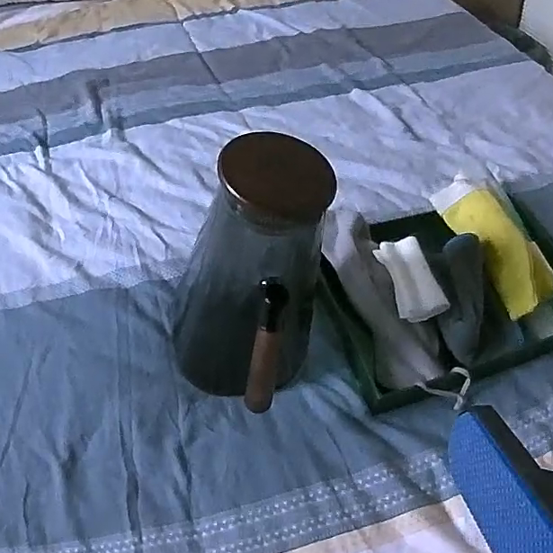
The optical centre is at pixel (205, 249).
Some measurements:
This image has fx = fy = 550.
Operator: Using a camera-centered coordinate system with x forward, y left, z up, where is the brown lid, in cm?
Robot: (39.0, -4.6, 5.9)
